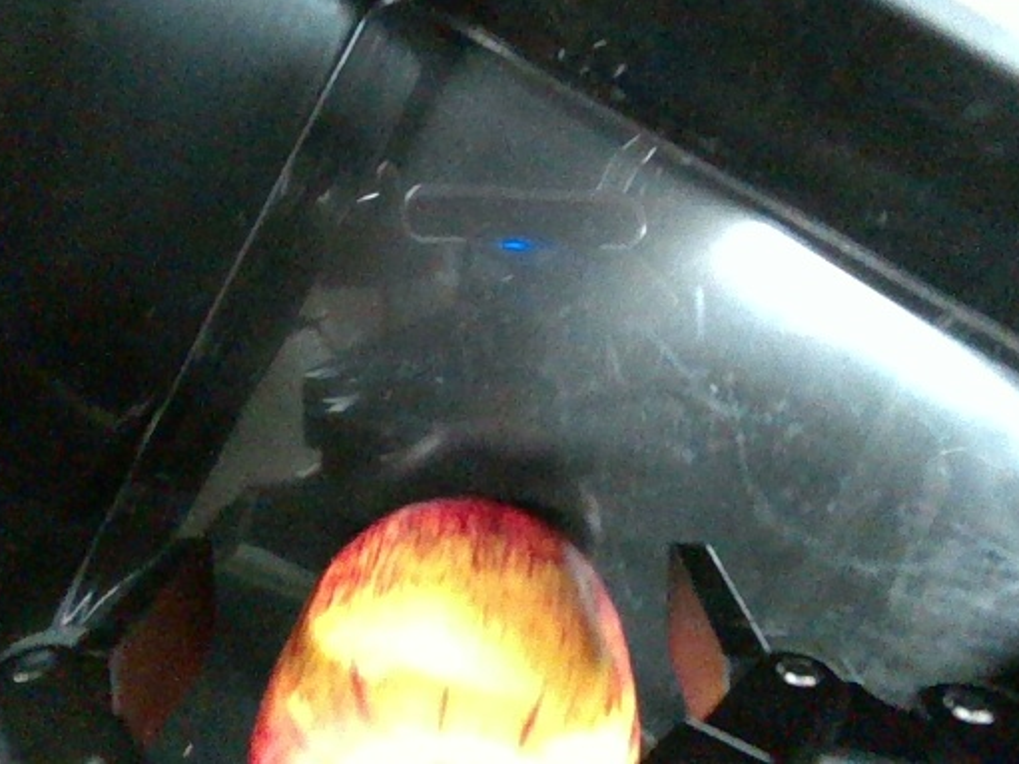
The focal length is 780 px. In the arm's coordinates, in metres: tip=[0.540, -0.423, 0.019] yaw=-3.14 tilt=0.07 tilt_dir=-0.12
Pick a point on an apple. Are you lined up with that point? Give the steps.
Apple: pixel (445, 647)
Spot straight below the gripper: (450, 552)
Error right in the image ≈ 0.007 m
Error up in the image ≈ 0.015 m (as if seen from straight overhead; perspective puts the point's pixel below the landing spot)
Image right, in the arm's axes = (cos(yaw), sin(yaw)) = (cos(-3.14), sin(-3.14)) = (-1.000, -0.002)
Image up, in the arm's axes = (-sin(yaw), cos(yaw)) = (0.002, -1.000)
Move = error right × image right + error up × image up = 0.007 × (-1.000, -0.002) + 0.015 × (0.002, -1.000) = (-0.007, -0.015) m
Target = tip + move = (0.540, -0.423) + (-0.007, -0.015) = (0.533, -0.438) m
Distance to move = √((-0.007)² + (-0.015)²) = 0.017 m
Lined up (within 0.02 m)? 0.017 < 0.02, so yes
